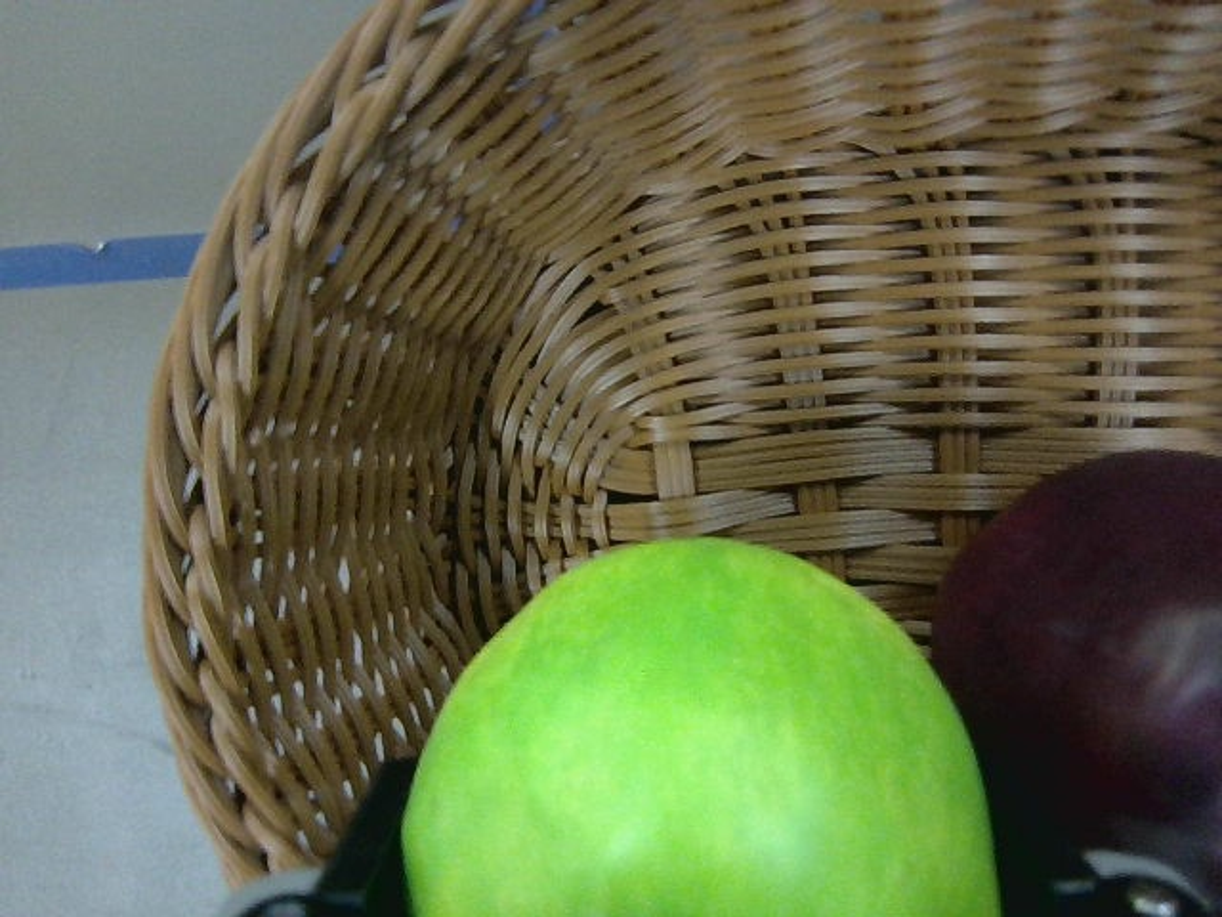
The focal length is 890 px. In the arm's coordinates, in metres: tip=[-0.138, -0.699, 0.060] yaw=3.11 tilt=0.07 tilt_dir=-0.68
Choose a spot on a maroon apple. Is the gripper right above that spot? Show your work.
Maroon apple: pixel (1079, 610)
Going straight down, the gripper lands at: (677, 688)
Error right in the picture ≈ 0.063 m
Error up in the picture ≈ 0.034 m
Picture right, in the arm's axes = (cos(yaw), sin(yaw)) = (cos(3.11), sin(3.11)) = (-1.000, 0.032)
Picture up, in the arm's axes = (-sin(yaw), cos(yaw)) = (-0.032, -1.000)
Move = error right × picture right + error up × picture up = 0.063 × (-1.000, 0.032) + 0.034 × (-0.032, -1.000) = (-0.064, -0.032) m
Target = tip + move = (-0.138, -0.699) + (-0.064, -0.032) = (-0.202, -0.731) m
Length of the move = √((-0.064)² + (-0.032)²) = 0.072 m
Lined up (within 0.02 m)? 0.072 ≥ 0.02, so no
